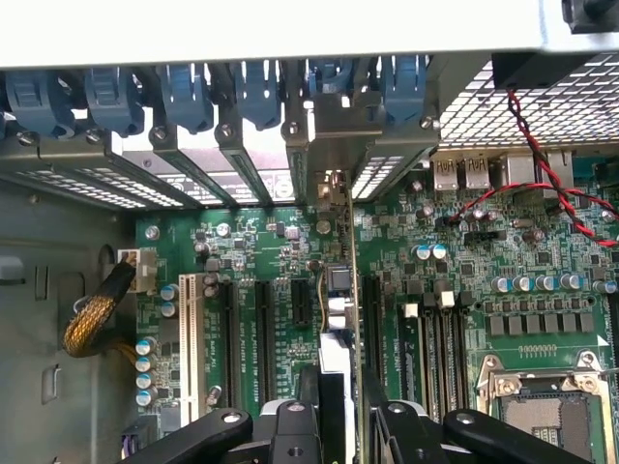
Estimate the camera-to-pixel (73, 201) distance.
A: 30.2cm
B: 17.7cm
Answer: B
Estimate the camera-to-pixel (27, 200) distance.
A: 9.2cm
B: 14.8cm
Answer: B
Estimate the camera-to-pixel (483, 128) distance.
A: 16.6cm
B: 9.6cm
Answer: A
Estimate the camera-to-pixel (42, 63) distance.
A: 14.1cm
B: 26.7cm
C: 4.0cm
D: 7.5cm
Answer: D
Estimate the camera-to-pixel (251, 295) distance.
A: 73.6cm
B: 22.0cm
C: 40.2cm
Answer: B
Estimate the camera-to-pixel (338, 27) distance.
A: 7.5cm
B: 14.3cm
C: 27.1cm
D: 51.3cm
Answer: A
